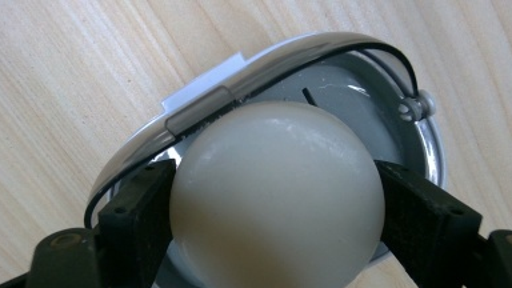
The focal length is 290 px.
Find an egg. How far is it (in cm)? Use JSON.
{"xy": [276, 207], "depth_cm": 7.8}
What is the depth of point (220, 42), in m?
0.139
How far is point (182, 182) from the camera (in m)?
0.081
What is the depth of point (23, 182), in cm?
15.8
